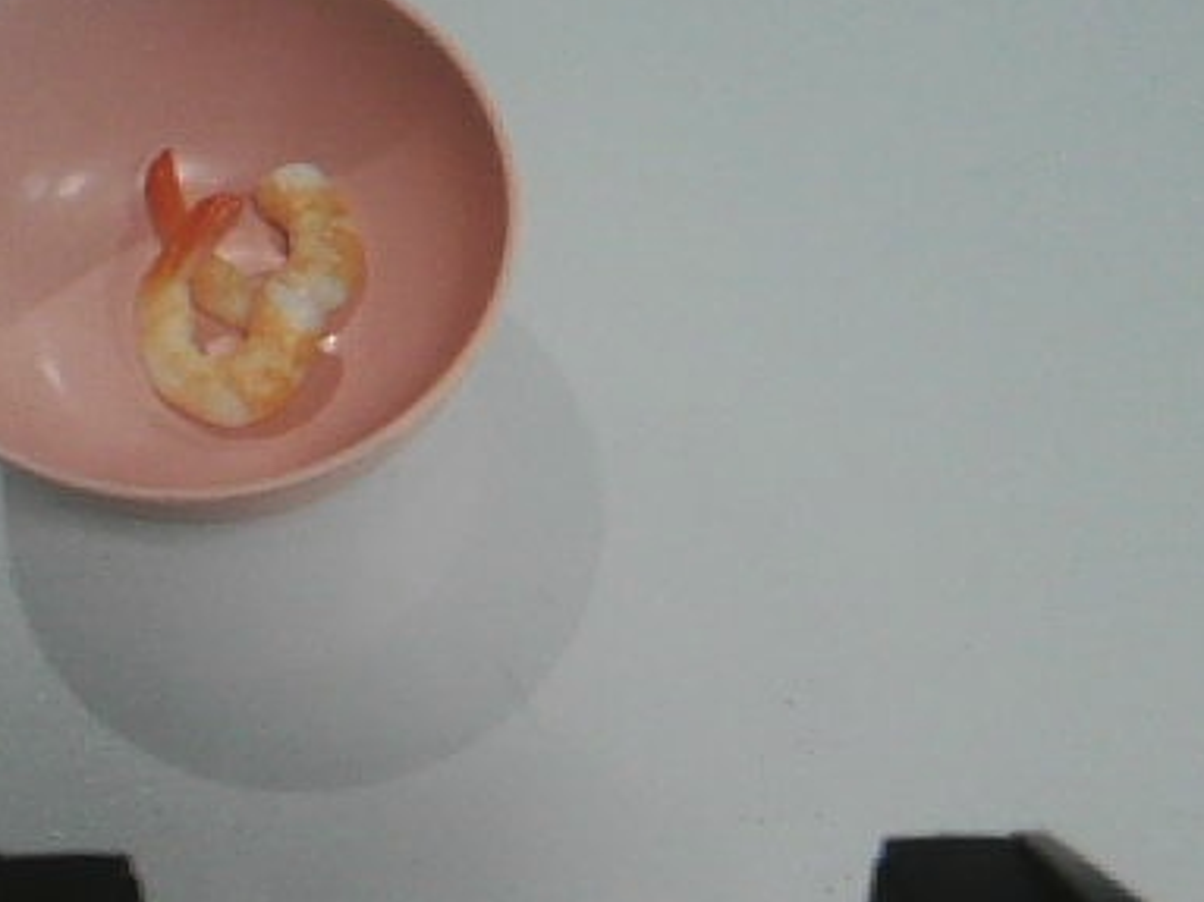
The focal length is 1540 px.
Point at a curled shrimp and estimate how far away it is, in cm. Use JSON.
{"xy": [281, 309], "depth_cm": 35.4}
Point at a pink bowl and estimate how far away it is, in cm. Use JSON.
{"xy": [240, 58], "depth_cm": 35.9}
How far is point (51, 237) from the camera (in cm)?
35.9
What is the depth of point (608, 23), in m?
0.416
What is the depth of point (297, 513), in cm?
35.9
